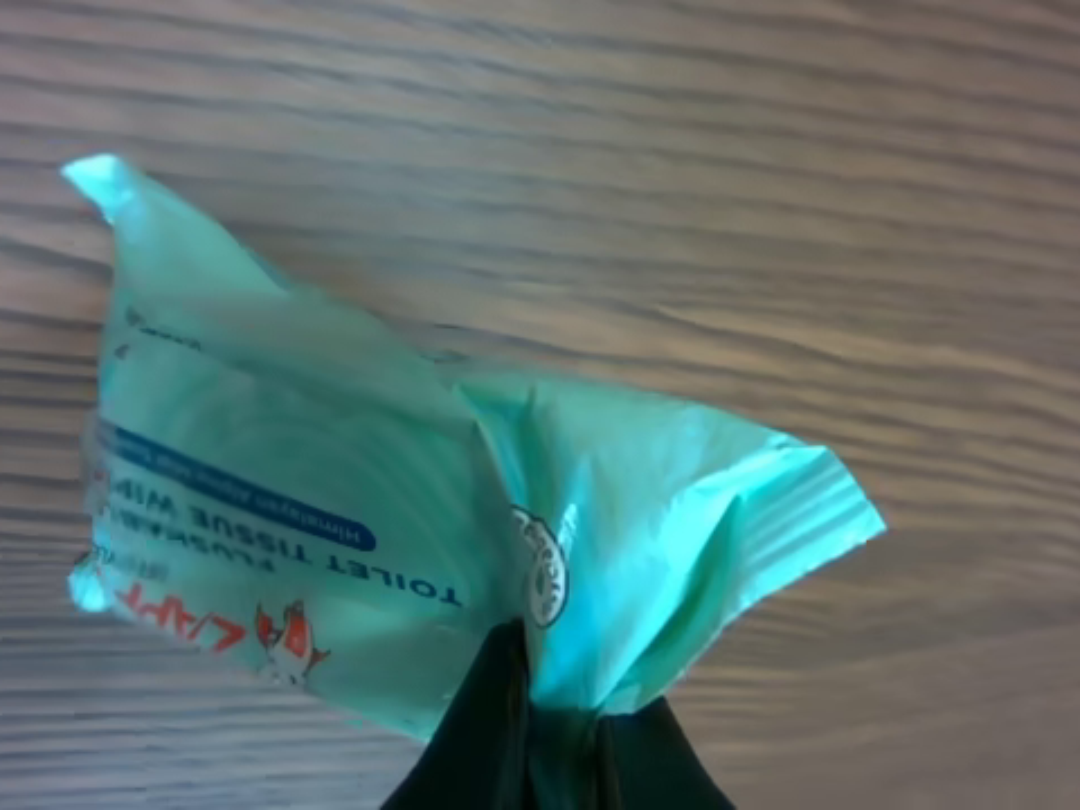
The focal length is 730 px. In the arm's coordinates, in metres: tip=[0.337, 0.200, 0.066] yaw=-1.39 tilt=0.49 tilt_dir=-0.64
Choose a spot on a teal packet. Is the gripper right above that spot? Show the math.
Teal packet: at (365, 498)
Going straight down, the gripper lands at: (454, 528)
Gap right in the image ≈ -0.022 m
Gap up in the image ≈ 0.015 m
Image right, in the arm's axes = (cos(yaw), sin(yaw)) = (cos(-1.39), sin(-1.39)) = (0.180, -0.984)
Image up, in the arm's axes = (-sin(yaw), cos(yaw)) = (0.984, 0.180)
Move = gap right · image right + gap up · image up = -0.022 · (0.180, -0.984) + 0.015 · (0.984, 0.180) = (0.011, 0.024) m
Target = tip + move = (0.337, 0.200) + (0.011, 0.024) = (0.348, 0.224) m
Distance to move = √(0.011² + 0.024²) = 0.026 m
Lined up (within 0.02 m)? 0.026 ≥ 0.02, so no
